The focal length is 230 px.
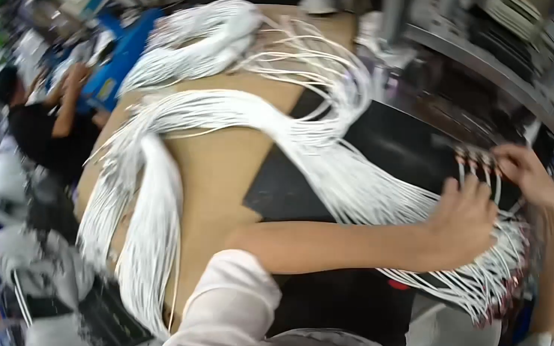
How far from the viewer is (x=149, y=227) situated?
381 millimetres

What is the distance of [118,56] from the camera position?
2.176 ft

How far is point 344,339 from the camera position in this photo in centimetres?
38.3

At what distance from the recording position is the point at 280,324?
0.540 m

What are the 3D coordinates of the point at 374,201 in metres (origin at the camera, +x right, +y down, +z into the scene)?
(0.134, 0.038, 0.294)

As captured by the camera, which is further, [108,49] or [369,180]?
[108,49]

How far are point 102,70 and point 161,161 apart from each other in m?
0.704

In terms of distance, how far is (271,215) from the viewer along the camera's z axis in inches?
14.61

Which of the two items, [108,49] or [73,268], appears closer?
[108,49]

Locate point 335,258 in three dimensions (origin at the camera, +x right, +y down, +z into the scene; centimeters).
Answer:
(7.1, 10.3, 26.1)

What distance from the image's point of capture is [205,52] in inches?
17.86

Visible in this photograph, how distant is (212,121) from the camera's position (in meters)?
0.410

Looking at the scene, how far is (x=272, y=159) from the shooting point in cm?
37.8

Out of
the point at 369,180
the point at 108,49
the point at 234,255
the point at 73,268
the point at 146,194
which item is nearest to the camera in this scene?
the point at 234,255

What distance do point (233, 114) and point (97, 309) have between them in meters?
2.593

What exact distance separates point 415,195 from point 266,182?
23.4 centimetres

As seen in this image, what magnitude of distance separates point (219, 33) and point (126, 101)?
1.161ft

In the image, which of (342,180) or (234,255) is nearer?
(234,255)

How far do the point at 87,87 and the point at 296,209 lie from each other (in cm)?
100.5

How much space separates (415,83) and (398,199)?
0.763 ft

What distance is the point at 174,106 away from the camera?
1.329ft

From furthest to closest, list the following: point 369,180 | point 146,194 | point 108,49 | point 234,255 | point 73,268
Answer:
point 73,268 > point 108,49 > point 146,194 > point 369,180 > point 234,255

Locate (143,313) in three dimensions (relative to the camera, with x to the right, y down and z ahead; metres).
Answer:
(-0.286, 0.299, 0.363)
